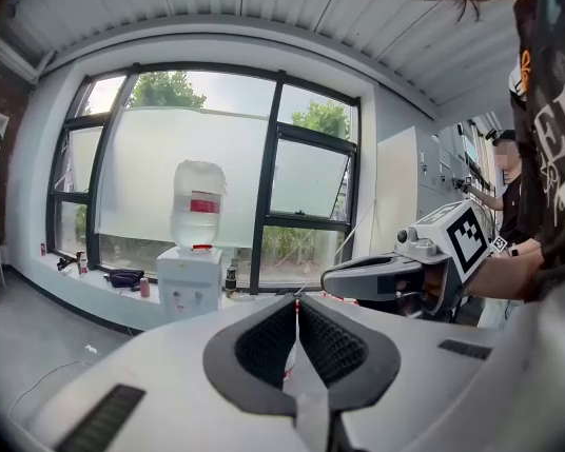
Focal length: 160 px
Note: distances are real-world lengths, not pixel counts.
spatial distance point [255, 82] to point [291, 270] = 1987 millimeters.
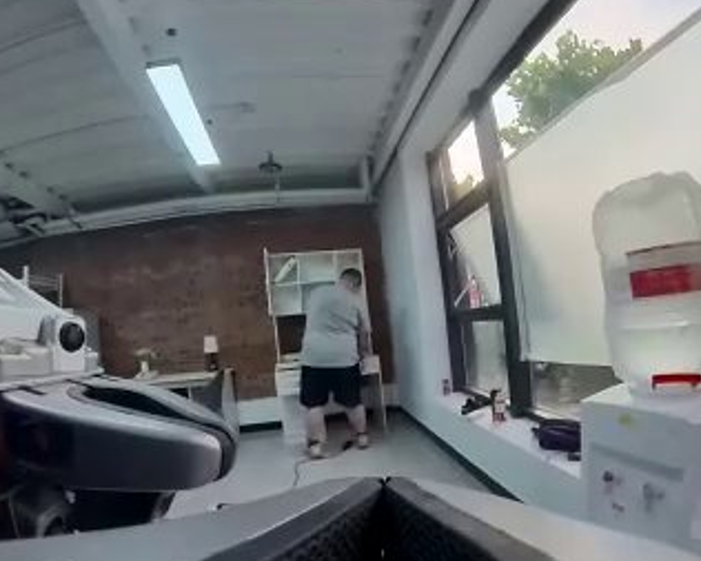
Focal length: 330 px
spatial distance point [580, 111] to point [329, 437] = 3115 millimeters.
